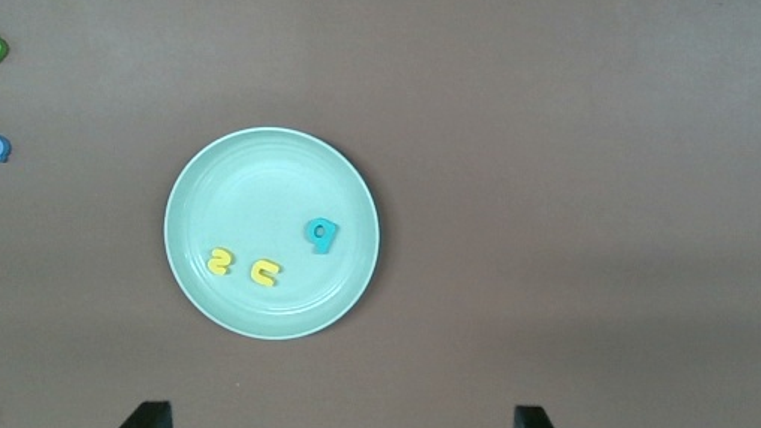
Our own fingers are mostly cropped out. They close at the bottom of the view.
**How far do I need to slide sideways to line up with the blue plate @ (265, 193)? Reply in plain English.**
Measured sideways from the fingers, the position of the blue plate @ (265, 193) is 10.0 cm to the left.

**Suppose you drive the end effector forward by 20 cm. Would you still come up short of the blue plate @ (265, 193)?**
yes

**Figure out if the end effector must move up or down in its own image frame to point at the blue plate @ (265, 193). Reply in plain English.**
To aim directly at the blue plate @ (265, 193), the end effector must shift, in its own camera frame, up.

